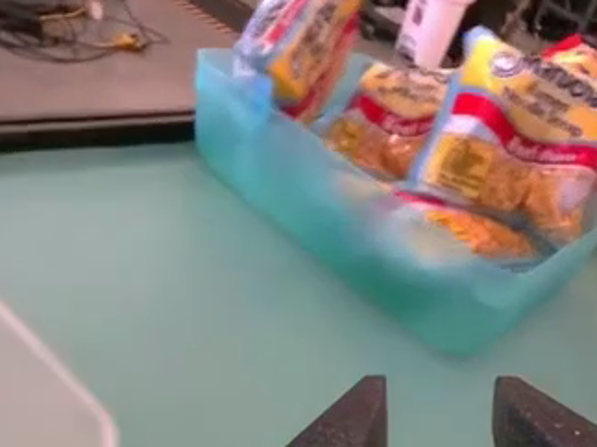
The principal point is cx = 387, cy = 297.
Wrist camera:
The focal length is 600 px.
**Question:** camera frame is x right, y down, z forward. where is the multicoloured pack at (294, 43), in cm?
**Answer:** (-5.2, -14.2, 33.3)

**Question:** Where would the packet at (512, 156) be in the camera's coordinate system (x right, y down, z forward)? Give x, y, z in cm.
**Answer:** (8.1, -9.2, 38.9)

